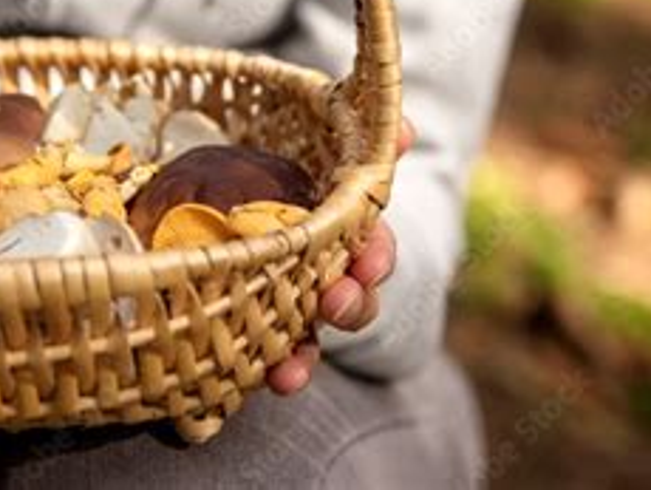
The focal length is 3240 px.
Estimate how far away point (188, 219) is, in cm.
134.9
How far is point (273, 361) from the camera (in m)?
1.361
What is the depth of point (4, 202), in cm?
136.2
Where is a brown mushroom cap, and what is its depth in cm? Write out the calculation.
Pixel: (219, 185)
Edge pixels: (131, 202), (304, 171)
Span in the image = sqrt((304 - 131)^2 + (202 - 171)^2) = 176 px
True span: about 7.5 cm
Distance = focal length * true span / span in the image = 3240 * 7.5 / 176 = 138.1 cm
